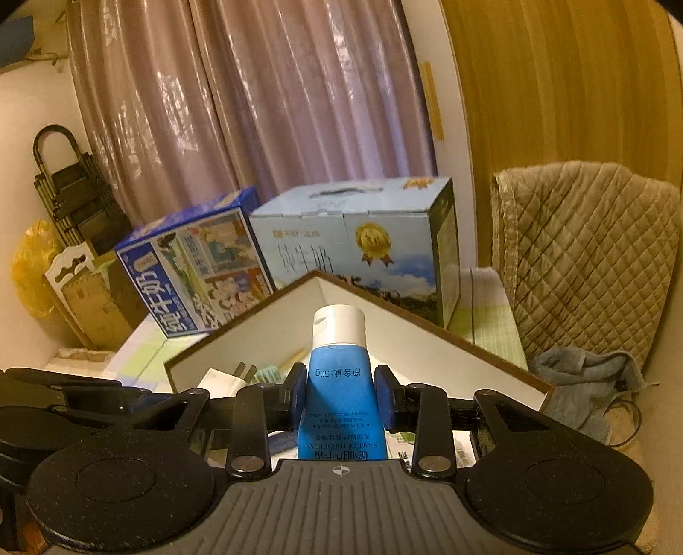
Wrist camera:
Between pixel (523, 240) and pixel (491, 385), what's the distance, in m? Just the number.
0.280
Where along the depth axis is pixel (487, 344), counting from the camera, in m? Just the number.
0.401
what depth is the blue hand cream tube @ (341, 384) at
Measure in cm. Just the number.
12.3
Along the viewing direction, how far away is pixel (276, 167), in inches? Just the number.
51.6
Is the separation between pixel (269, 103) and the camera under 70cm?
no
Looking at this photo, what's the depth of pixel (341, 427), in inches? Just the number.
4.4
